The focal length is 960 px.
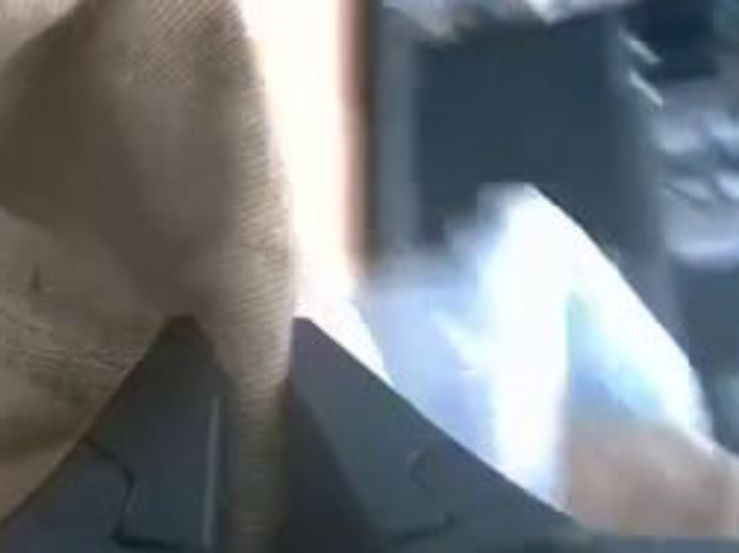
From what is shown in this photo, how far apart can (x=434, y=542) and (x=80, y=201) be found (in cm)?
5.9

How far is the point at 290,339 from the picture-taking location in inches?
3.83

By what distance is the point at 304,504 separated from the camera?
80mm

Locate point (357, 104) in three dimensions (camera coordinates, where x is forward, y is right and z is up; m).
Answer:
(0.477, -0.007, 0.085)

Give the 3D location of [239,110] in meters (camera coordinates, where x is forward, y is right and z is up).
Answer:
(0.094, -0.013, 0.017)

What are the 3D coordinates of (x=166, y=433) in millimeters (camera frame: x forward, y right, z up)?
(75, -16, -12)

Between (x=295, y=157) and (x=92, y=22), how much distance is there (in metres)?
0.33

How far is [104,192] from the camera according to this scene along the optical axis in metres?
0.10

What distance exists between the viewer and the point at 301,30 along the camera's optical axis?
0.43m

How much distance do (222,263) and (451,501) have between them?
37mm

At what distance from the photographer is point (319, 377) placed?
0.296ft

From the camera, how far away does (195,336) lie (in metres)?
0.10

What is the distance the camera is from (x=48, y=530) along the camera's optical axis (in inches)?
2.33

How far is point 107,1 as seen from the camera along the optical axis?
92 mm

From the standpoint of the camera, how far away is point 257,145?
95 mm
